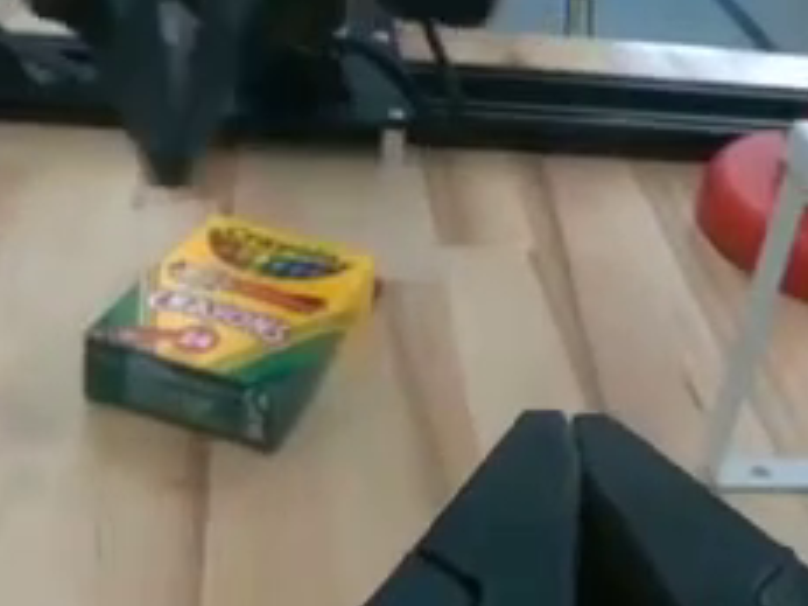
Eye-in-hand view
Please work out how wide the yellow-and-green crayon box is. In centimeters, please.
Answer: 7.9
Give me the range from the camera to the yellow-and-green crayon box. In centimeters, please.
Answer: 39.0
